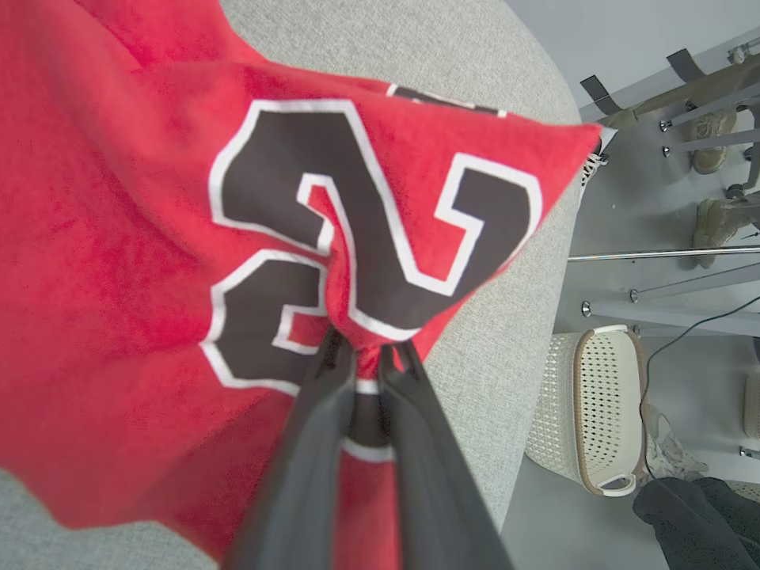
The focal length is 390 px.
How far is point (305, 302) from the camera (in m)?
0.10
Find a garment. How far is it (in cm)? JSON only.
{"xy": [139, 196], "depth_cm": 9.2}
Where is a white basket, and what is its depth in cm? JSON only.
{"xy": [575, 422], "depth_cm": 63.4}
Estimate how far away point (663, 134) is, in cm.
137.8
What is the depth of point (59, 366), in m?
0.10
